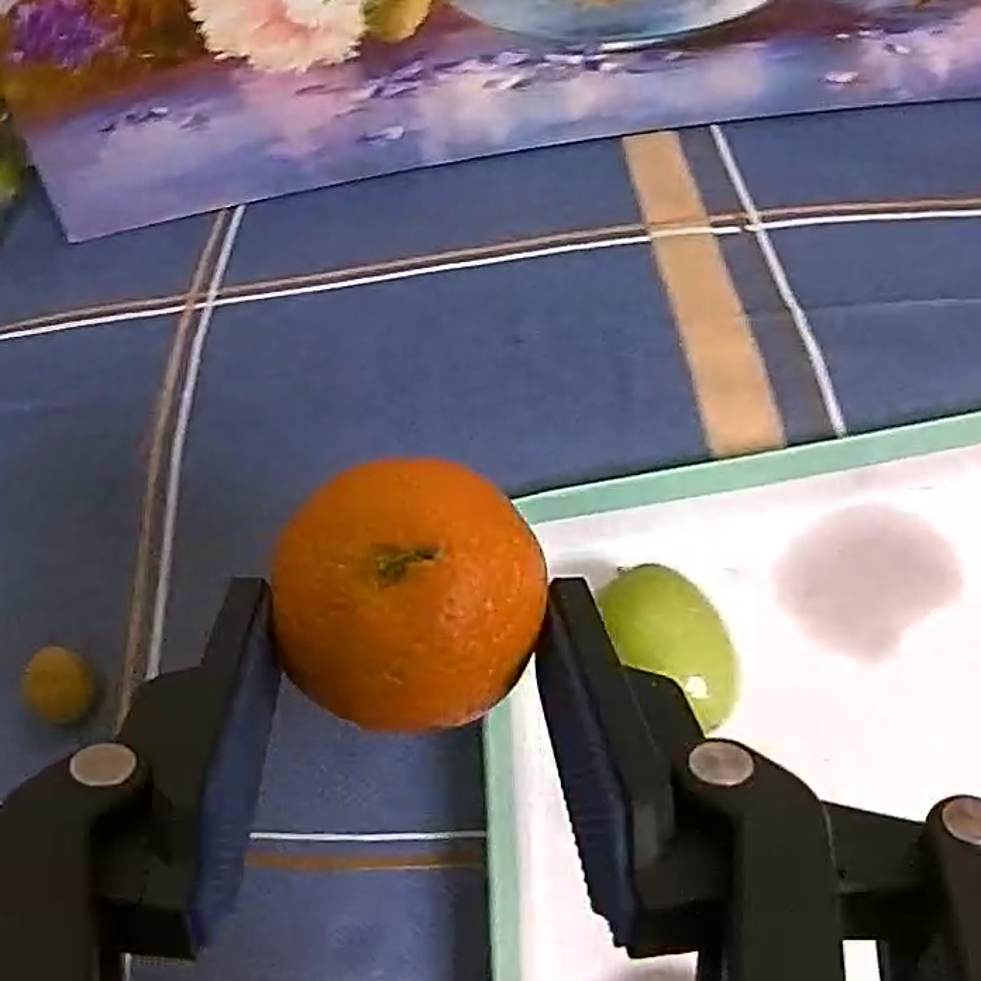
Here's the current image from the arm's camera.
Is the orange partly hidden at pixel (406,572) more than 2 centimetres in width?
A) Yes
B) No

A)

When you look at this picture and think about how far things are from the camera, which would you say is nearer, the white tray at pixel (908,585) or the orange partly hidden at pixel (406,572)?
A) the orange partly hidden
B) the white tray

A)

Give me the range from the camera to the large green fruit at pixel (665,630).
A) 36.7 centimetres
B) 20.6 centimetres

B)

Next, the distance between the orange partly hidden at pixel (406,572) and the white tray at pixel (908,585).
A) 19.9 centimetres
B) 10.2 centimetres
C) 39.0 centimetres

A)

